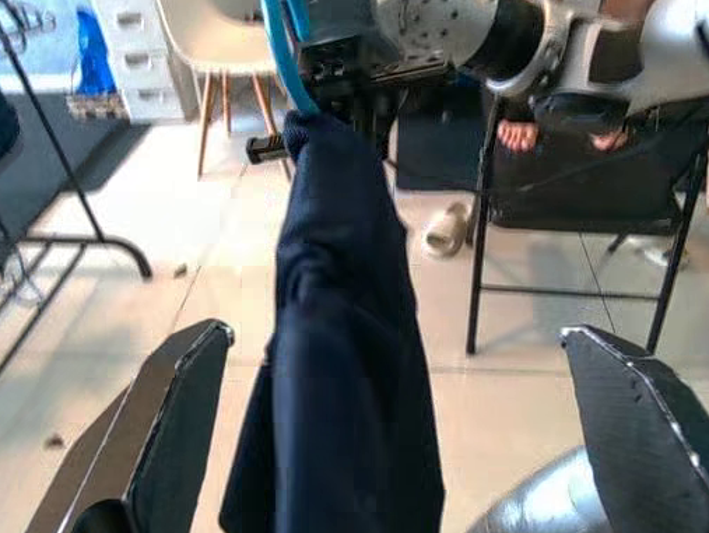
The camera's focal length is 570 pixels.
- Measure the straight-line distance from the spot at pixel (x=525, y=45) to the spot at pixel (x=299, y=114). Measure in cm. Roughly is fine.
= 21
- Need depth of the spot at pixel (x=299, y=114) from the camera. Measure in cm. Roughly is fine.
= 25
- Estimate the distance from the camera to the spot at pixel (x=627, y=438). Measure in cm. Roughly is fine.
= 8
